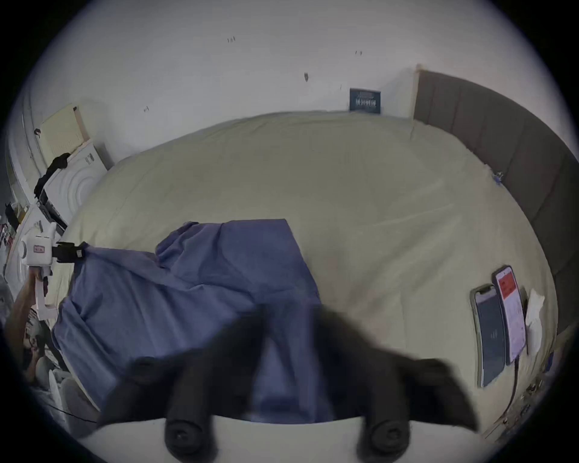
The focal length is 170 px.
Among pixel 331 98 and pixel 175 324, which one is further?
pixel 331 98

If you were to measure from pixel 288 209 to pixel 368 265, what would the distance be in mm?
133

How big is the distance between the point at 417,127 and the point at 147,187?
0.97 meters

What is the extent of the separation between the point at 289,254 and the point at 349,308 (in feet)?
0.29

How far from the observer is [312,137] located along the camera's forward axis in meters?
0.42

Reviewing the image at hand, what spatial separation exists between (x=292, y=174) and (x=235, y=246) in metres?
0.17

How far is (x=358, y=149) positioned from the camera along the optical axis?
35.0cm

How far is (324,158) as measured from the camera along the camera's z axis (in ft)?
1.08

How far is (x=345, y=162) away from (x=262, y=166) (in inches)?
6.59

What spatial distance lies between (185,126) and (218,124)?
0.24 metres

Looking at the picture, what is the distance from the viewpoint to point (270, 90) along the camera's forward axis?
66.2 cm

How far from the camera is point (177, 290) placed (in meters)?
0.19

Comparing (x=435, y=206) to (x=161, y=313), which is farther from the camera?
(x=435, y=206)

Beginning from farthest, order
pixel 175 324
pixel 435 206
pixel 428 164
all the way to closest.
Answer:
pixel 428 164 > pixel 435 206 > pixel 175 324

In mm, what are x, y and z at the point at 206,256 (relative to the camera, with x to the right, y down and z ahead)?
(-107, 31, 202)

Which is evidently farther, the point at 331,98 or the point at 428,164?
the point at 331,98

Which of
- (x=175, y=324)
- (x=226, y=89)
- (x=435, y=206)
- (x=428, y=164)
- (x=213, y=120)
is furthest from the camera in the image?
(x=213, y=120)

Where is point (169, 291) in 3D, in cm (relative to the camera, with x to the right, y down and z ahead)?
(-16.9, 8.5, 19.5)

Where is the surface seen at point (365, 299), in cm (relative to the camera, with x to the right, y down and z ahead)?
(7.8, 7.0, 15.8)

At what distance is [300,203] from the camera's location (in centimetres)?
25.1

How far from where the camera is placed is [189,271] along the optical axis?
19.4 centimetres

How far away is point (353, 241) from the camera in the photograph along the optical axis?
202mm

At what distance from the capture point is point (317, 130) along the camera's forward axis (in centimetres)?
44.9
